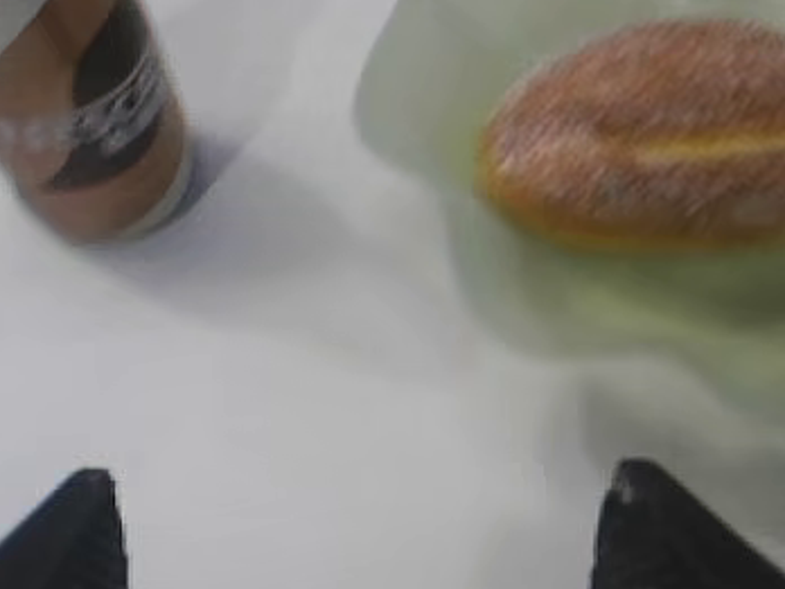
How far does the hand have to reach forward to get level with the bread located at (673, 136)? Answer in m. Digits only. 0.166
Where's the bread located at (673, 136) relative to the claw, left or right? right
